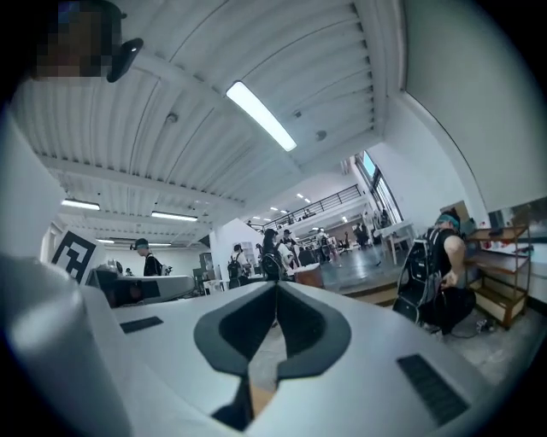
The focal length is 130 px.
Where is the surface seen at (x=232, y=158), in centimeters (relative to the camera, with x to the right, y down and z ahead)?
(-73.4, -104.7, 202.7)

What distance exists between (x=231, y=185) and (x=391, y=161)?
3.508 metres

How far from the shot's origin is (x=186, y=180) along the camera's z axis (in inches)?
84.22

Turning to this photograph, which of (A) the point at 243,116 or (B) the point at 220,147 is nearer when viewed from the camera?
(A) the point at 243,116

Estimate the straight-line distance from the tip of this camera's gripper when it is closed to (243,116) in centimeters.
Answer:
192.1

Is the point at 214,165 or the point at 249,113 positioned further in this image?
the point at 214,165

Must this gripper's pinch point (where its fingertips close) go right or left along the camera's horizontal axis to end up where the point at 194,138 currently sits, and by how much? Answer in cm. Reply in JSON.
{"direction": "left", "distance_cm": 111.5}

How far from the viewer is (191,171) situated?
6.459 feet

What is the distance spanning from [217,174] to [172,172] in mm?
827

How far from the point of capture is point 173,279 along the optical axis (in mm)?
113

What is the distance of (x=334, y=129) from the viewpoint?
1.874 m

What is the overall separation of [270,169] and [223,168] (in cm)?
94.7

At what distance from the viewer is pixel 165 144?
1.318m

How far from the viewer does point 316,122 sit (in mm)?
1698

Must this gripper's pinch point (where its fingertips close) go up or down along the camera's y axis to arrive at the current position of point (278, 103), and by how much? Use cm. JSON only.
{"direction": "up", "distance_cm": 152.5}

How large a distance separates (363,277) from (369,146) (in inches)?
101.53

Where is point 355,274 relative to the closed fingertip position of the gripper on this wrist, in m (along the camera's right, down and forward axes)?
(1.691, 1.117, 2.283)

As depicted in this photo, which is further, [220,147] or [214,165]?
[214,165]

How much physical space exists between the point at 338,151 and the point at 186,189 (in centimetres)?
321.3

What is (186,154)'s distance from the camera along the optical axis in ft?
5.367

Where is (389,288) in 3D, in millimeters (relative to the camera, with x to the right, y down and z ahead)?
(1701, 1044, 1432)

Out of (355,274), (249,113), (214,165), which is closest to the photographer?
(249,113)

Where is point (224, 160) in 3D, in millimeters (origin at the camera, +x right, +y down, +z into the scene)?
(-877, -1015, 2002)

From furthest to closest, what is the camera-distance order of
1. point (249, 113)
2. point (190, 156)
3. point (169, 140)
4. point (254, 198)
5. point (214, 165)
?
point (254, 198), point (214, 165), point (190, 156), point (169, 140), point (249, 113)

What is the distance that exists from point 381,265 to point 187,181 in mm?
4270

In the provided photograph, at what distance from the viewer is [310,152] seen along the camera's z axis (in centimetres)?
235.7

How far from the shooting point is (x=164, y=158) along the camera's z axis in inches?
59.31
